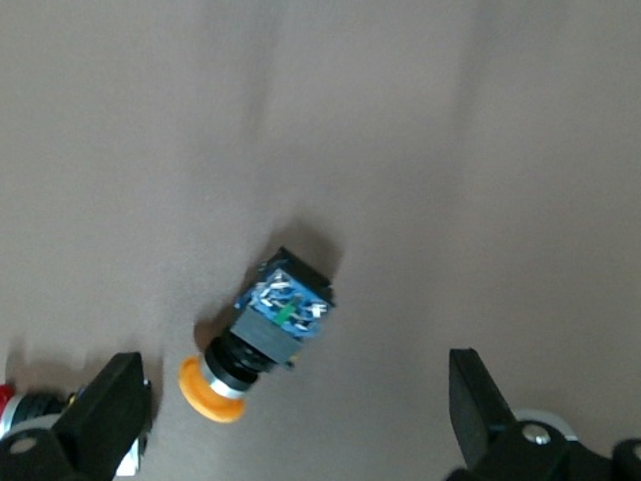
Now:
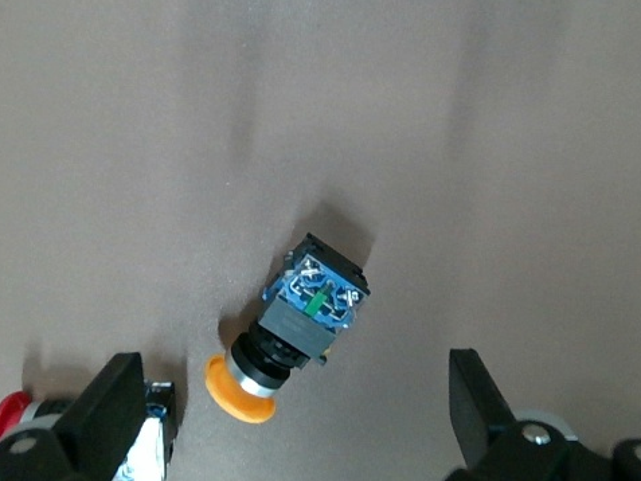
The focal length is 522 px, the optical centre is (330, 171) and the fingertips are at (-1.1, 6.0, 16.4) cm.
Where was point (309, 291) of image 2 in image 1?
[279, 303]
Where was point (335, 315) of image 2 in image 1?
[302, 325]
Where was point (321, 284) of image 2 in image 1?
[290, 296]
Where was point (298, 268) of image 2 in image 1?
[269, 280]
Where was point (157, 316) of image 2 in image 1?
[137, 317]
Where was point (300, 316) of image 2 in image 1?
[269, 325]
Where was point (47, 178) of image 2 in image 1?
[38, 181]
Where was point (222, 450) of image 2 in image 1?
[193, 444]
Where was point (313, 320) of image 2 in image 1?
[281, 329]
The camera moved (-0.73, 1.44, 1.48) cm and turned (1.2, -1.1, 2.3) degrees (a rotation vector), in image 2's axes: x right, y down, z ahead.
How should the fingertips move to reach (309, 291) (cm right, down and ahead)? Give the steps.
In image 1: (279, 303)
Lens distortion: small
Without the rotation = (279, 303) rotated by (-1.2, 1.1, -2.3) degrees = (294, 316)
Disparity in y = 316 - 291 = 25 px
Pixels from centre = 316 - 171 = 145 px
Depth = (focal length * move down - pixels from centre * move ahead) / disparity = (522 * 1.44 - 145 * 1.48) / 25 = (751.68 - 214.6) / 25 = 537.08 / 25 = 21.5 cm
Right of the camera = (x - centre x) * depth / focal length = (309 - 330) * 21.5 / 522 = -0.9 cm
Down from the camera = (y - centre y) * depth / focal length = (291 - 171) * 21.5 / 522 = 4.9 cm
From the fingertips = (right, down, depth) - fingertips = (-0.9, 4.9, 21.5) - (-1.1, 6.0, 16.4) = (0.2, -1.1, 5.1) cm
Between the fingers? no
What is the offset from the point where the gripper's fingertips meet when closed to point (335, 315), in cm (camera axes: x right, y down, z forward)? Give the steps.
In image 1: (302, 325)
Lens distortion: small
Without the rotation = (302, 325) rotated by (-1.2, 1.1, -2.3) degrees = (318, 338)
Disparity in y = 338 - 315 = 23 px
Pixels from centre = 338 - 171 = 167 px
Depth = (focal length * move down - pixels from centre * move ahead) / disparity = (522 * 1.44 - 167 * 1.48) / 23 = (751.68 - 247.16) / 23 = 504.52 / 23 = 21.9 cm
Right of the camera = (x - centre x) * depth / focal length = (335 - 330) * 21.9 / 522 = 0.2 cm
Down from the camera = (y - centre y) * depth / focal length = (315 - 171) * 21.9 / 522 = 6.0 cm
From the fingertips = (right, down, depth) - fingertips = (0.2, 6.0, 21.9) - (-1.1, 6.0, 16.4) = (1.3, 0.0, 5.5) cm
Between the fingers? no
